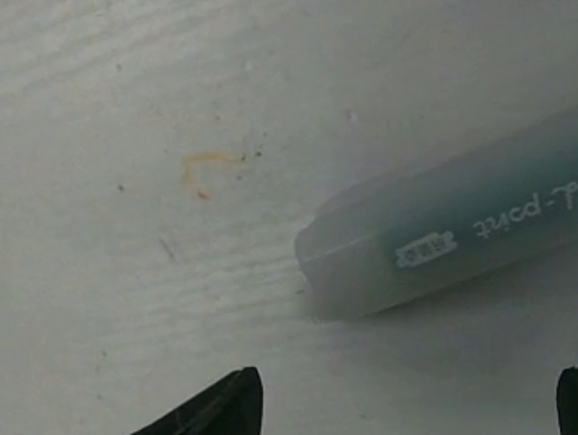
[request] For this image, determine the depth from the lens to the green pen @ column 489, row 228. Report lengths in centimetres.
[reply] approx. 13.4 cm
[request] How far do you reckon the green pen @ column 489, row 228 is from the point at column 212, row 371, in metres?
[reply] approx. 0.084 m
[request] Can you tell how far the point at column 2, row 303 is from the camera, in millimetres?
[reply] approx. 195 mm
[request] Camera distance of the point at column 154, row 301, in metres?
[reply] approx. 0.180 m
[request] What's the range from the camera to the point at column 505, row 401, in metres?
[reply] approx. 0.159 m
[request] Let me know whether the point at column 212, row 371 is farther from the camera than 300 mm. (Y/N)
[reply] N
